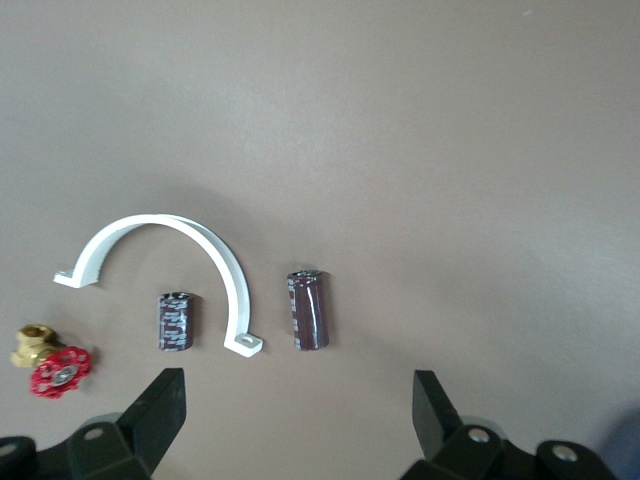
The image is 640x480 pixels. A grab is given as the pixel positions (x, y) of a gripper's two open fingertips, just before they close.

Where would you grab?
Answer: [[161, 274], [201, 362]]

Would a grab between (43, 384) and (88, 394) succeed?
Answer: Yes

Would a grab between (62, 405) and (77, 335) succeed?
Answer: Yes

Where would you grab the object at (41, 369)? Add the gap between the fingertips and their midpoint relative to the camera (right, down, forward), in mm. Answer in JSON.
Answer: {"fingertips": [[38, 357], [95, 382]], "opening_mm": 64, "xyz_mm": [-244, 120, 365]}

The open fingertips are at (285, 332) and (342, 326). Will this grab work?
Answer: Yes

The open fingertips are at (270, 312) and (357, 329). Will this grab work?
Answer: Yes

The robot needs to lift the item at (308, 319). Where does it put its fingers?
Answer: [[284, 307], [339, 305]]

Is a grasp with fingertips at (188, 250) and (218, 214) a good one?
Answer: Yes

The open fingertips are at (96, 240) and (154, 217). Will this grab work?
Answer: No

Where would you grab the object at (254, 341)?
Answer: [[179, 238], [187, 206]]

